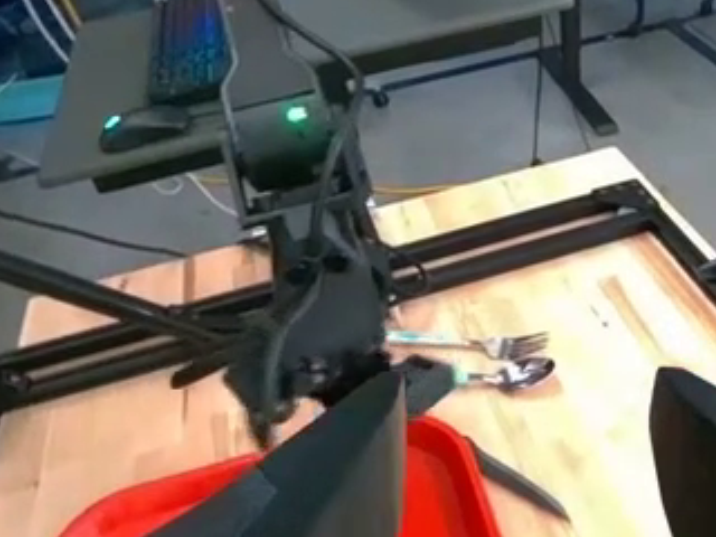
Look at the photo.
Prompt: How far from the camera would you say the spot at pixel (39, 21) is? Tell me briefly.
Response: Estimated at 130.3 inches.

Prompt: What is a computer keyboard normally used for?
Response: It is normally used for typing text and commands into a computer.

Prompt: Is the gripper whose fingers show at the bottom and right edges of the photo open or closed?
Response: The gripper is open, with a wide gap between its fingers.

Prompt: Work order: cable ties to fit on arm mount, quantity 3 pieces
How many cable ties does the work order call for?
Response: The work order calls for 3 pieces.

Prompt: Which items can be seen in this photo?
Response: A fork, a spoon, a dark knife-like blade, a red tray, a robot arm, a keyboard and a mouse are in view.

